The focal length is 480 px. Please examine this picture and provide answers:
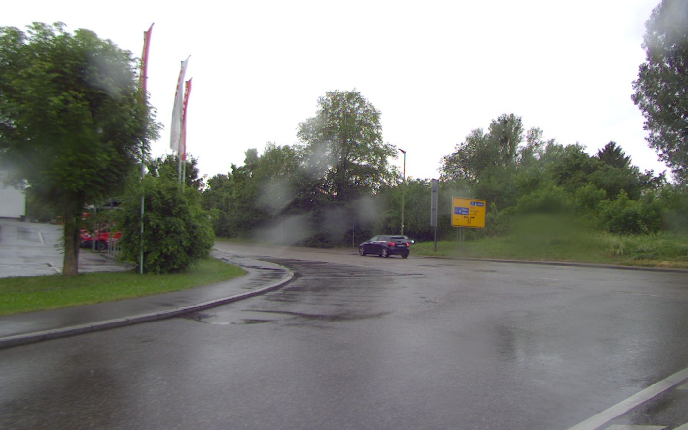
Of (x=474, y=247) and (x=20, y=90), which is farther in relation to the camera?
(x=474, y=247)

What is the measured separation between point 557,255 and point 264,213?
3498cm

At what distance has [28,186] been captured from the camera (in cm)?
1189

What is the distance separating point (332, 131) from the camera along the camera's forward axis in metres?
45.9

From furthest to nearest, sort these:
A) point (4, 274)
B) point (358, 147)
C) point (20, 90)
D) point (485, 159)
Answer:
point (485, 159) > point (358, 147) > point (4, 274) > point (20, 90)

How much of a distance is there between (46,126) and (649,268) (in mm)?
25806

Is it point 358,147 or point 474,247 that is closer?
point 474,247

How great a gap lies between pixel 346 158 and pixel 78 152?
4066cm

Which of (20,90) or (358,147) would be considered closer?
(20,90)

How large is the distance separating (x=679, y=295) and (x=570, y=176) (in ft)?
168

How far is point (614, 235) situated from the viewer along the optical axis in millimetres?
26588

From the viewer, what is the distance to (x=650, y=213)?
28.3 meters

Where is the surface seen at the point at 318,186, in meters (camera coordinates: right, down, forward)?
(-2.58, -2.76, 48.16)

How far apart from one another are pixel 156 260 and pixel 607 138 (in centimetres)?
7893

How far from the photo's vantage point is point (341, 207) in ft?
155

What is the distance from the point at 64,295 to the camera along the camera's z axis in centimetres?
892

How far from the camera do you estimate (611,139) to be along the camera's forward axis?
248 ft

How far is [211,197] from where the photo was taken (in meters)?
70.1

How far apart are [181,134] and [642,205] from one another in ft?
86.5

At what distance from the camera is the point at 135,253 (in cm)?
1414

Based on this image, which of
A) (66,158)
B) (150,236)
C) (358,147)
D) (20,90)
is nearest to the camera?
(20,90)

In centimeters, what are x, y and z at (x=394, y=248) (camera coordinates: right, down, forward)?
(315, 203, 2999)

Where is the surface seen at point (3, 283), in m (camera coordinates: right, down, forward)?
(-7.60, 1.47, 10.59)
